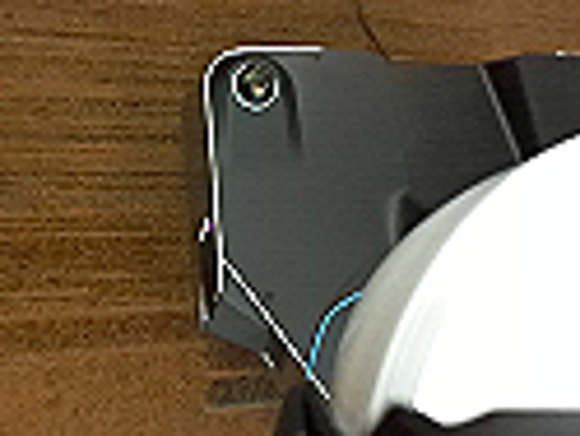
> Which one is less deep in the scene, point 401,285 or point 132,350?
Point 401,285
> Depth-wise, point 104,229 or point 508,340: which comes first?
Point 508,340
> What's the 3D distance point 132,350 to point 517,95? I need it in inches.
About 27.4 inches
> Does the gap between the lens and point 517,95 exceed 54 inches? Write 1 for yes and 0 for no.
0
